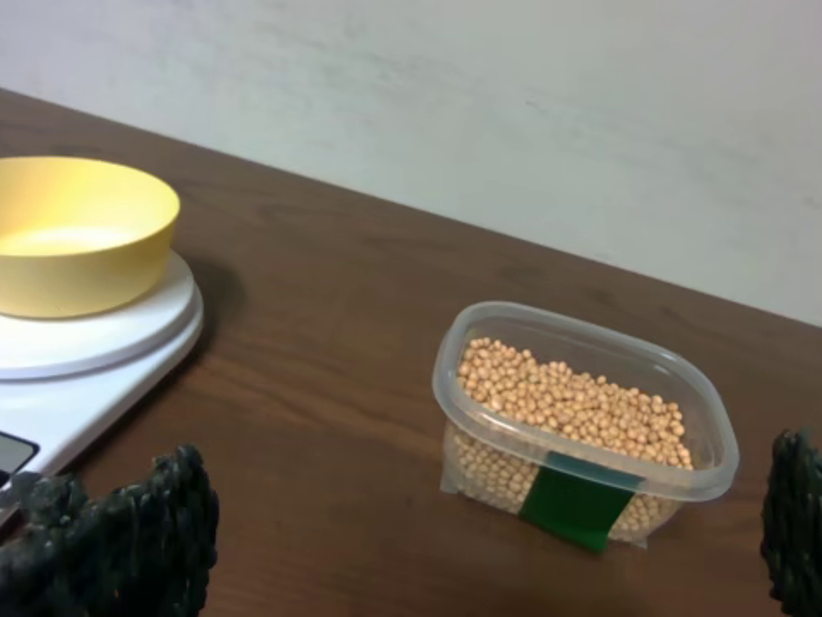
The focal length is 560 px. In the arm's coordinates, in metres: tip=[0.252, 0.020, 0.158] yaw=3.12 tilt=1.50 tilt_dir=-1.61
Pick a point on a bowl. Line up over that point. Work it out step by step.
Bowl: pixel (57, 223)
Where the gripper would land: below the image
Gap right in the image ≈ -0.239 m
Gap up in the image ≈ 0.242 m
Image right, in the arm's axes = (cos(yaw), sin(yaw)) = (cos(3.12), sin(3.12)) = (-1.000, 0.022)
Image up, in the arm's axes = (-sin(yaw), cos(yaw)) = (-0.022, -1.000)
Move = gap right * image right + gap up * image up = -0.239 * (-1.000, 0.022) + 0.242 * (-0.022, -1.000) = (0.234, -0.247) m
New position = tip + move = (0.252, 0.020) + (0.234, -0.247) = (0.486, -0.227) m
Distance to move = sqrt(0.234^2 + (-0.247)^2) = 0.340 m
Lined up already (within 0.02 m)? 0.340 >= 0.02, so no
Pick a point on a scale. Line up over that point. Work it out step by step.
Scale: pixel (41, 377)
Where the gripper would land: below the image
Gap right in the image ≈ -0.188 m
Gap up in the image ≈ 0.147 m
Image right, in the arm's axes = (cos(yaw), sin(yaw)) = (cos(3.12), sin(3.12)) = (-1.000, 0.022)
Image up, in the arm's axes = (-sin(yaw), cos(yaw)) = (-0.022, -1.000)
Move = gap right * image right + gap up * image up = -0.188 * (-1.000, 0.022) + 0.147 * (-0.022, -1.000) = (0.185, -0.151) m
New position = tip + move = (0.252, 0.020) + (0.185, -0.151) = (0.437, -0.131) m
Distance to move = sqrt(0.185^2 + (-0.151)^2) = 0.239 m
Lined up already (within 0.02 m)? 0.239 >= 0.02, so no
